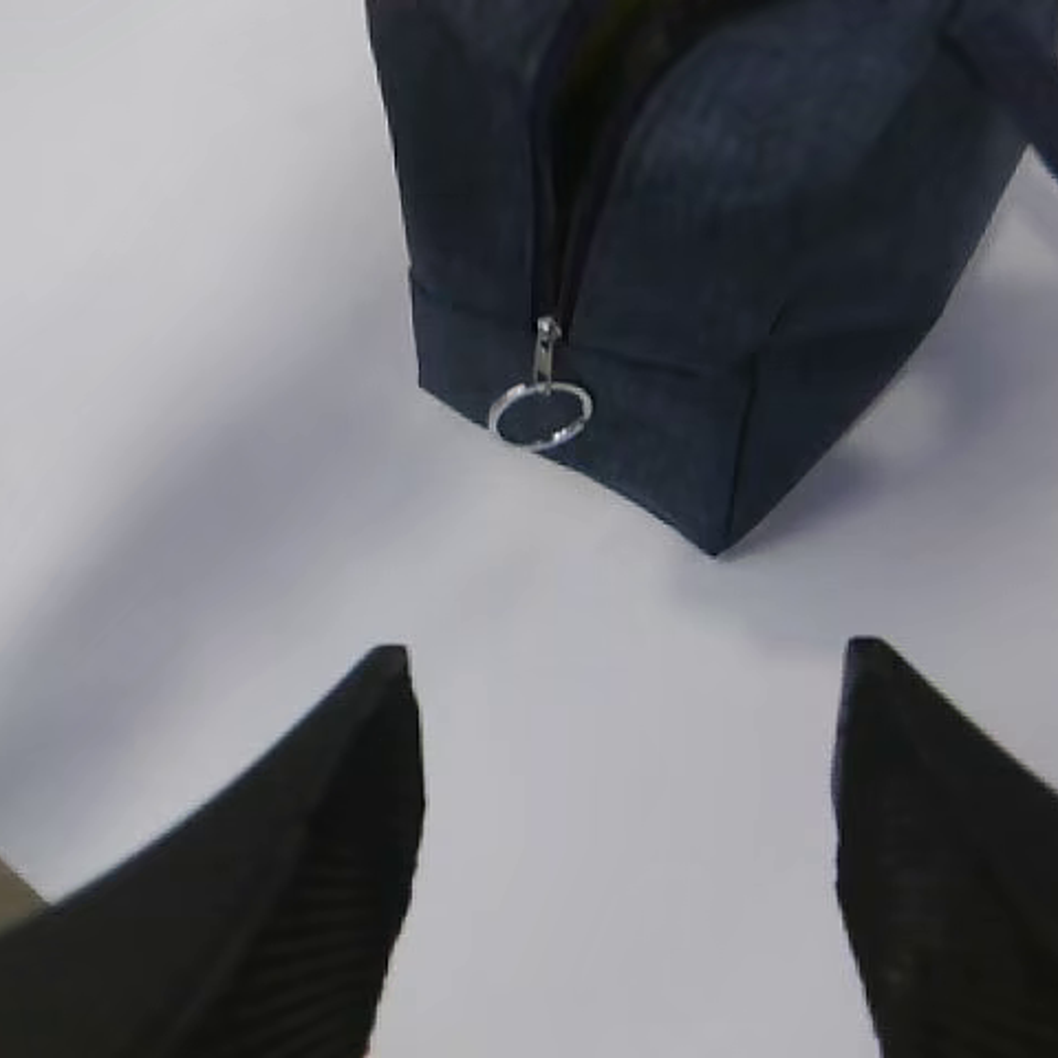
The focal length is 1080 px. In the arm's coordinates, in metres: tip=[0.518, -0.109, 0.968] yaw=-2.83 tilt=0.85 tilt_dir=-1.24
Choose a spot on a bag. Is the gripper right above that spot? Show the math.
Bag: at (695, 219)
Where the gripper would land: (629, 877)
Error right in the picture: about 0.015 m
Error up in the picture: about 0.116 m
Picture right, in the arm's axes = (cos(yaw), sin(yaw)) = (cos(-2.83), sin(-2.83)) = (-0.952, -0.307)
Picture up, in the arm's axes = (-sin(yaw), cos(yaw)) = (0.307, -0.952)
Move = error right * picture right + error up * picture up = 0.015 * (-0.952, -0.307) + 0.116 * (0.307, -0.952) = (0.021, -0.115) m
Target = tip + move = (0.518, -0.109) + (0.021, -0.115) = (0.539, -0.224) m
Distance to move = sqrt(0.021^2 + (-0.115)^2) = 0.117 m
Lined up (within 0.02 m)? 0.117 >= 0.02, so no
